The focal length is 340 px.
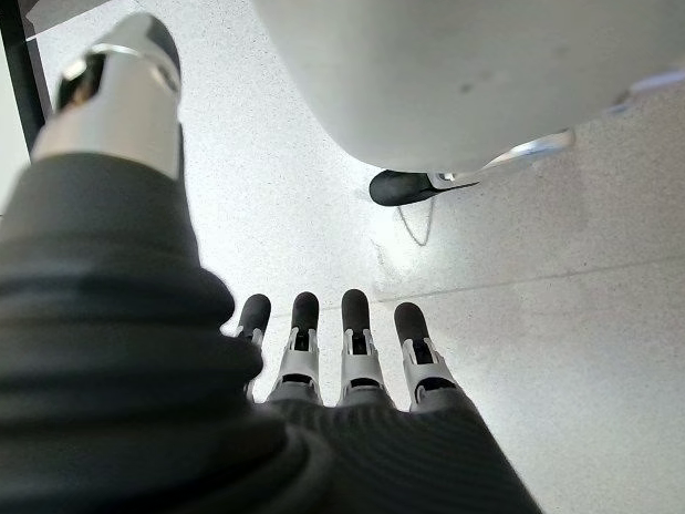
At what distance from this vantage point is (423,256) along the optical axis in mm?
641

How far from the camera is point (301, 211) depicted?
2.145 ft

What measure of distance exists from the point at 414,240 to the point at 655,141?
0.395 metres

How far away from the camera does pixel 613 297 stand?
2.025 feet

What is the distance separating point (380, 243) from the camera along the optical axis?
646 millimetres

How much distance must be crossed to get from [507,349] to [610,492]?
0.288 metres

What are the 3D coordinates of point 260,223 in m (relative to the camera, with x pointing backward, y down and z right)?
(-0.665, -0.067, -0.163)

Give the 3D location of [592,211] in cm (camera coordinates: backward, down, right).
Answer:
(-60.6, -7.7, 40.5)

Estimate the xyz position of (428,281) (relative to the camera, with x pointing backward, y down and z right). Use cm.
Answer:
(-64.5, 4.4, 15.4)

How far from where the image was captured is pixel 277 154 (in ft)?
2.123

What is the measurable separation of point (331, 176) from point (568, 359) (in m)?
0.512

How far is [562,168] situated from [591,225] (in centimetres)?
10.3

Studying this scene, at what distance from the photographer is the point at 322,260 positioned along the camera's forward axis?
25.98 inches

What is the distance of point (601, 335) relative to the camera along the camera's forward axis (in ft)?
2.053

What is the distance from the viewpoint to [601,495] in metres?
0.656

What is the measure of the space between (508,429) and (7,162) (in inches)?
39.79

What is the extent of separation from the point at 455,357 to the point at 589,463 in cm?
27.3

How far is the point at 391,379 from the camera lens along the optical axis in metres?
0.675
